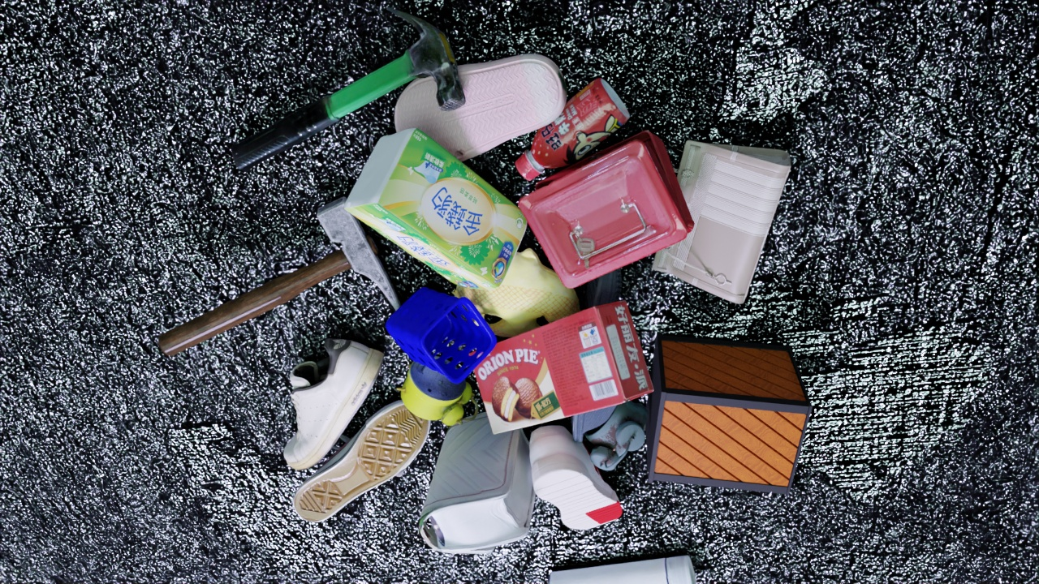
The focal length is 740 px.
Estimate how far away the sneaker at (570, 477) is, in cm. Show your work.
Edges: (533, 430), (598, 526)
Actual span across the view ≈ 16.6 cm
Span in pixels = √((598 - 533)² + (526 - 430)²) = 116 px
Distance from the camera = focal length × actual span / span in pixels = 740 × 16.6 / 116 = 105.9 cm
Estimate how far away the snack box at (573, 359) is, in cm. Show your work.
Edges: (480, 396), (641, 345)
Actual span across the view ≈ 20.8 cm
Span in pixels = √((641 - 480)² + (396 - 345)²) = 169 px
Distance from the camera = focal length × actual span / span in pixels = 740 × 20.8 / 169 = 91.1 cm
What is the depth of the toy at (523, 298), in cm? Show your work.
Edges: (453, 292), (578, 310)
Actual span across the view ≈ 16.3 cm
Span in pixels = √((578 - 453)² + (310 - 292)²) = 126 px
Distance from the camera = focal length × actual span / span in pixels = 740 × 16.3 / 126 = 95.7 cm
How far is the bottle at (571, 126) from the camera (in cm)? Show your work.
Edges: (520, 174), (617, 95)
Actual span across the view ≈ 14.4 cm
Span in pixels = √((617 - 520)² + (174 - 95)²) = 125 px
Distance from the camera = focal length × actual span / span in pixels = 740 × 14.4 / 125 = 85.2 cm
